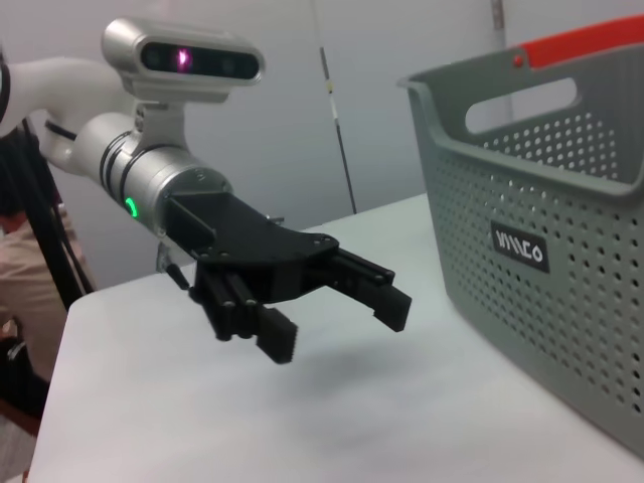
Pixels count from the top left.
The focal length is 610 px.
**The spot at (313, 324) or the spot at (150, 166), which one's closer?**
the spot at (150, 166)

**From where this photo was taken, how far away is the spot at (462, 438)?**
375 mm

**How far does the camera sit from the spot at (581, 336)?**
335 mm

**In this picture, how far from the camera is the spot at (111, 146)?**
409 mm

